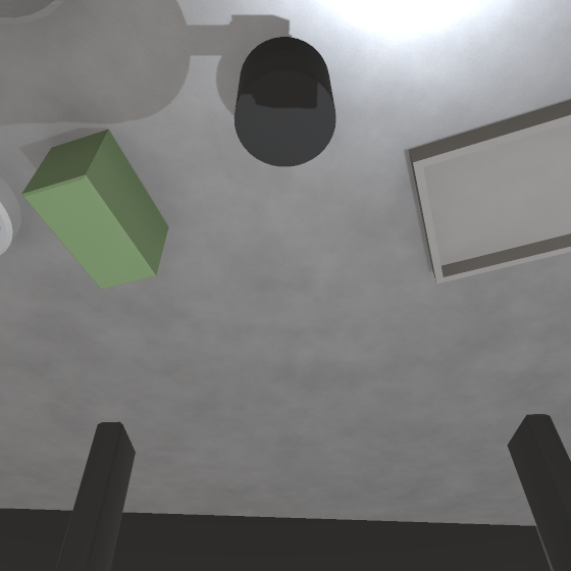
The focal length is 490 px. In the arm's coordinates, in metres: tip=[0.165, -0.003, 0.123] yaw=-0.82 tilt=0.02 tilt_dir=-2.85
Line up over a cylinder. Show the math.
Cylinder: at (284, 103)
Spot straight below the gripper: (300, 105)
Error right in the image: about -0.008 m
Error up in the image: about 0.000 m
Image right, in the arm's axes = (cos(yaw), sin(yaw)) = (cos(-0.82), sin(-0.82)) = (0.682, -0.731)
Image up, in the arm's axes = (-sin(yaw), cos(yaw)) = (0.731, 0.682)
Move = error right * image right + error up * image up = -0.008 * (0.682, -0.731) + 0.000 * (0.731, 0.682) = (-0.005, 0.006) m
New position = tip + move = (0.165, -0.003) + (-0.005, 0.006) = (0.160, 0.003) m
Length of the move = sqrt((-0.005)^2 + 0.006^2) = 0.008 m
Already lined up (within 0.02 m)? 0.008 < 0.02, so yes
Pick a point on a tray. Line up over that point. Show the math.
Tray: at (497, 194)
Spot straight below the gripper: (300, 105)
Error right in the image: about 0.142 m
Error up in the image: about -0.087 m
Image right, in the arm's axes = (cos(yaw), sin(yaw)) = (cos(-0.82), sin(-0.82)) = (0.682, -0.731)
Image up, in the arm's axes = (-sin(yaw), cos(yaw)) = (0.731, 0.682)
Move = error right * image right + error up * image up = 0.142 * (0.682, -0.731) + (-0.087) * (0.731, 0.682) = (0.033, -0.163) m
New position = tip + move = (0.165, -0.003) + (0.033, -0.163) = (0.198, -0.166) m
Length of the move = sqrt(0.033^2 + (-0.163)^2) = 0.166 m
Already lined up (within 0.02 m)? 0.166 >= 0.02, so no
